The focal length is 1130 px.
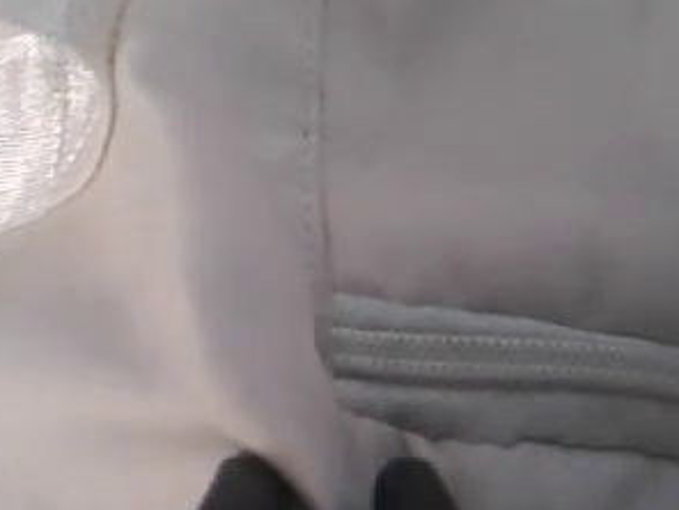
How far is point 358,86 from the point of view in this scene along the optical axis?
0.688 feet

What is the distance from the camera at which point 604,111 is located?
21.7cm

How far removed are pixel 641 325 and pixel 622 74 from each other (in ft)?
0.158

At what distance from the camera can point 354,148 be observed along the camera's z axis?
0.678 ft

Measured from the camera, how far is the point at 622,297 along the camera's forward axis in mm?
209

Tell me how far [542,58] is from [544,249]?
0.038m

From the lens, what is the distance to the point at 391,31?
0.700ft

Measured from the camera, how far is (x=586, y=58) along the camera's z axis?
21.8cm

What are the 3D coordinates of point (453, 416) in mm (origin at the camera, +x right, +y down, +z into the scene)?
(20, 28, 198)

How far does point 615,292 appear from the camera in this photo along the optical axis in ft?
0.687

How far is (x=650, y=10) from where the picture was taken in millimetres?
221

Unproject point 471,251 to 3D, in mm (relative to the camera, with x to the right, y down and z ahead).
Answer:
(24, -1, 206)

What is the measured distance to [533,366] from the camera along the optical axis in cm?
20.1

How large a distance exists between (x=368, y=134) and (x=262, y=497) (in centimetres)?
11.2

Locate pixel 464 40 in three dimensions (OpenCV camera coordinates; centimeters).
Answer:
(2.4, -4.1, 21.6)
